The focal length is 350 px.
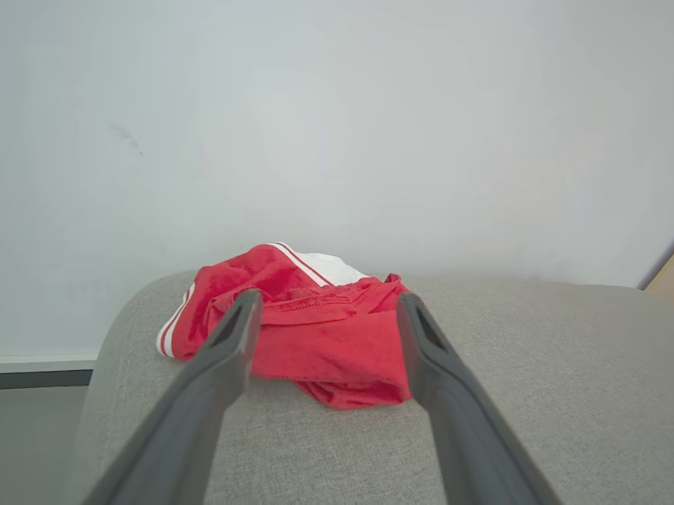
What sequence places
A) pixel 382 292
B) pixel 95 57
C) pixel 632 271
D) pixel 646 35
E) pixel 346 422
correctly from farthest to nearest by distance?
pixel 632 271 → pixel 646 35 → pixel 95 57 → pixel 382 292 → pixel 346 422

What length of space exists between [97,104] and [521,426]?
0.53m

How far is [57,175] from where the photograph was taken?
1.350ft

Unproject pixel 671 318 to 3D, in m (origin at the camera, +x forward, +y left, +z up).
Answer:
(0.507, -0.519, -0.102)

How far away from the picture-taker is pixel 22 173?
1.306 ft

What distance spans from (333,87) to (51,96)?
1.070 feet

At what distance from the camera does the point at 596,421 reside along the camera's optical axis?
27.0cm

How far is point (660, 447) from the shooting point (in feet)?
0.86

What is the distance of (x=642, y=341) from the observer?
0.41 m

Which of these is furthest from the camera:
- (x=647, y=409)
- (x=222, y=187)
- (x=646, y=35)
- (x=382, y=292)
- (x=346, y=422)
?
(x=646, y=35)

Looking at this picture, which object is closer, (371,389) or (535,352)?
(371,389)

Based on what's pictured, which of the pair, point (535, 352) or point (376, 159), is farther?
point (376, 159)

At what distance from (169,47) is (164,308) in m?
0.29

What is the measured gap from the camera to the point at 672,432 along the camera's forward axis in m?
0.28

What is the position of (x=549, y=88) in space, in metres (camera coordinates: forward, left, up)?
(0.561, -0.340, 0.264)

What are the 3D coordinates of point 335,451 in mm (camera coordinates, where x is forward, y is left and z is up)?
(209, 1, -128)

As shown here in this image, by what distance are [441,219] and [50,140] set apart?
0.58 m

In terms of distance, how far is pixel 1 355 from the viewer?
49.9 cm

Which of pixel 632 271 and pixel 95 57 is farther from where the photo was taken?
pixel 632 271

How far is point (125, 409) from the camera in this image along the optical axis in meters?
0.22

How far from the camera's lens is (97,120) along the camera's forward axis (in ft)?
1.31

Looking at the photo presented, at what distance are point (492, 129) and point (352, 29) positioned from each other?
278 millimetres

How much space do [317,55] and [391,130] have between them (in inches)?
5.69
